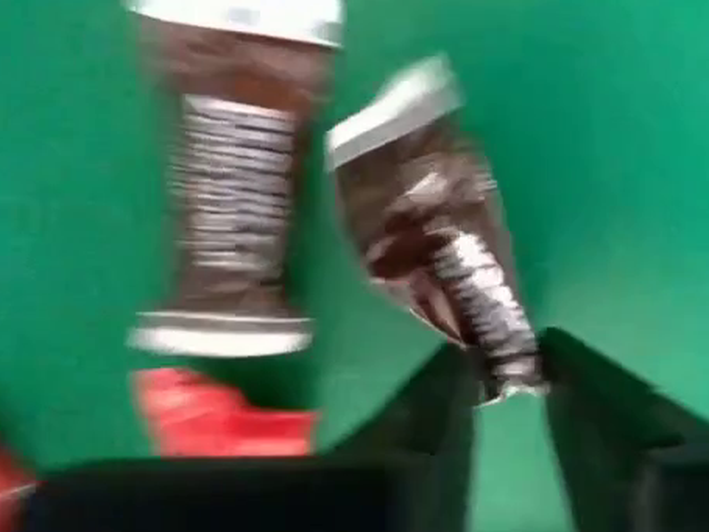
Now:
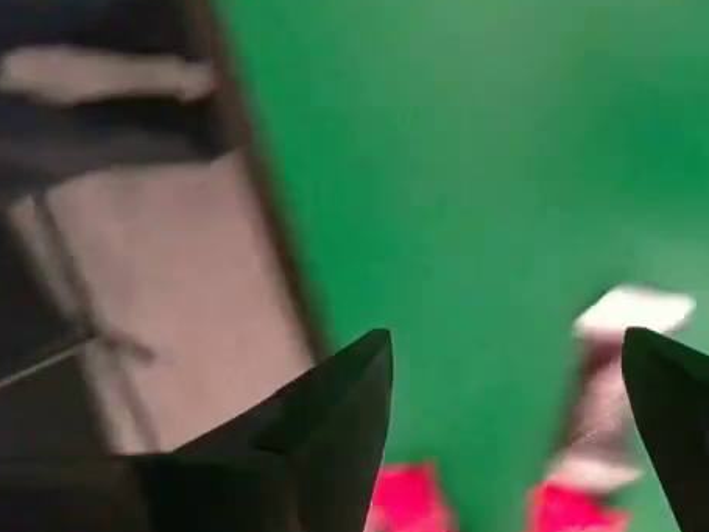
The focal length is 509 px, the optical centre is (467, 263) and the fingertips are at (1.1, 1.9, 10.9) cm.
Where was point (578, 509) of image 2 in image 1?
[225, 400]
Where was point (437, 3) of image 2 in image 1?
out of view
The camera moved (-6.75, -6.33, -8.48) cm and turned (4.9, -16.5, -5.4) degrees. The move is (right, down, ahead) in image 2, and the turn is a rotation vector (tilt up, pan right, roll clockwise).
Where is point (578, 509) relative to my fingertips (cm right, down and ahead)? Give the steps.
Match in image 1: (225, 400)
Lens distortion: small
Corrected for the turn = (225, 400) rotated by (-4.9, 16.5, 5.4) degrees = (371, 418)
Disparity in x = 371 - 578 = -207 px
Pixels from centre = 371 - 467 = -96 px
Depth = (focal length × move right - pixels from centre × move ahead) / disparity = (509 × (-6.75) - (-96) × (-8.48)) / (-207) = (-3435.75 - 814.08) / (-207) = -4249.83 / (-207) = 20.5 cm
Right of the camera = (x - centre x) × depth / focal length = (578 - 467) × 20.5 / 509 = 4.5 cm
Down from the camera = (y - centre y) × depth / focal length = (509 - 263) × 20.5 / 509 = 9.9 cm
From the fingertips = (right, down, depth) - fingertips = (4.5, 9.9, 20.5) - (1.1, 1.9, 10.9) = (3.4, 8.0, 9.6) cm
Between the fingers? no
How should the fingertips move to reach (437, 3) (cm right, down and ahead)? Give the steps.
Match in image 1: out of view, so can't triangulate
Depth by eye ≈ 17.9 cm
Right of the camera = (x - centre x) × depth / focal length = (437 - 467) × 17.9 / 509 = -1.1 cm
Down from the camera = (y - centre y) × depth / focal length = (3 - 263) × 17.9 / 509 = -9.1 cm
From the fingertips = (right, down, depth) - fingertips = (-1.1, -9.1, 17.9) - (1.1, 1.9, 10.9) = (-2.2, -11.0, 7.0) cm
Between the fingers? no
